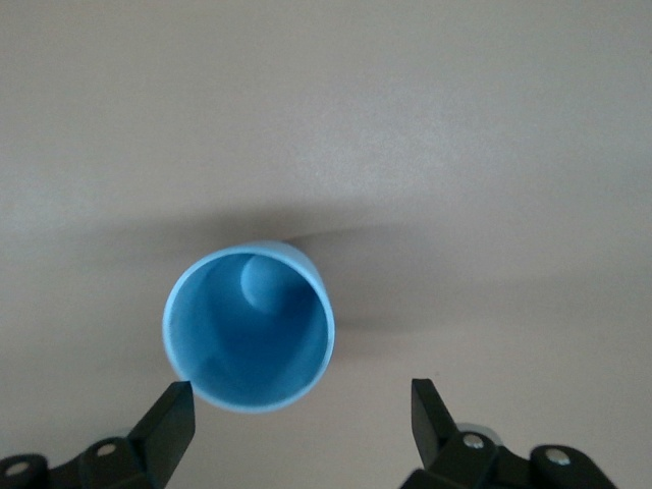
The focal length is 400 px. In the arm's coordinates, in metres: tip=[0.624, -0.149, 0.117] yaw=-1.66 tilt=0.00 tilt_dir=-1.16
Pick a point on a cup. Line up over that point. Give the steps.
Cup: pixel (250, 326)
Where the gripper would land: (309, 330)
Gap right in the picture ≈ -0.042 m
Gap up in the picture ≈ -0.007 m
Picture right, in the arm's axes = (cos(yaw), sin(yaw)) = (cos(-1.66), sin(-1.66)) = (-0.089, -0.996)
Picture up, in the arm's axes = (-sin(yaw), cos(yaw)) = (0.996, -0.089)
Move = gap right × picture right + gap up × picture up = -0.042 × (-0.089, -0.996) + (-0.007) × (0.996, -0.089) = (-0.003, 0.042) m
New position = tip + move = (0.624, -0.149) + (-0.003, 0.042) = (0.621, -0.107) m
Distance to move = √((-0.003)² + 0.042²) = 0.042 m
Lined up already (within 0.02 m)? 0.042 ≥ 0.02, so no
